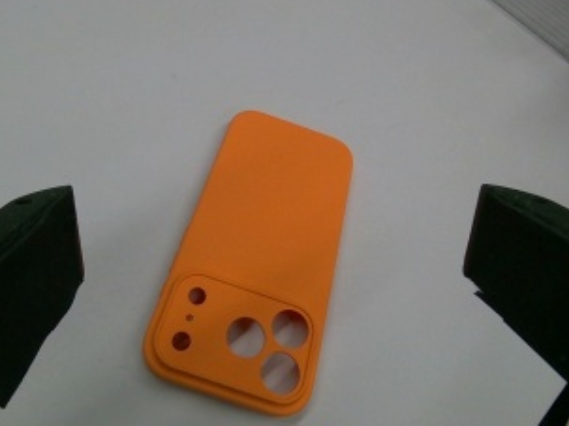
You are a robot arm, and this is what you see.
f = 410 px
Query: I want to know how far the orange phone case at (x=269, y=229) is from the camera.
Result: about 20.2 centimeters
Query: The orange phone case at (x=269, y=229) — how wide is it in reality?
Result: about 7.4 centimeters
